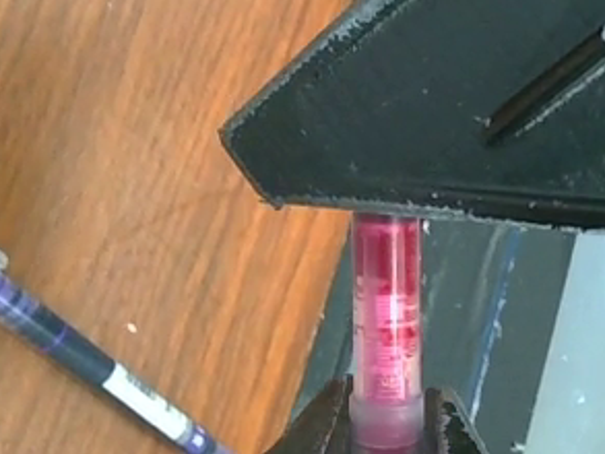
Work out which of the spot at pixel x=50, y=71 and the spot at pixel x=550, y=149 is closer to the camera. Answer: spot at pixel x=550, y=149
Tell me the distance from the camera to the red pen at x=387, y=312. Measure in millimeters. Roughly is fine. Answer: 114
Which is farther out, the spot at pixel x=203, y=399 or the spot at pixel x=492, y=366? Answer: spot at pixel x=492, y=366
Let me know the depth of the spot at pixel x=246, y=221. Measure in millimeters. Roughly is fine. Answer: 270
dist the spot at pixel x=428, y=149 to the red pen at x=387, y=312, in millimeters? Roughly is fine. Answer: 25
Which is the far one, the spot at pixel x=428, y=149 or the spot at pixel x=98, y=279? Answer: spot at pixel x=98, y=279
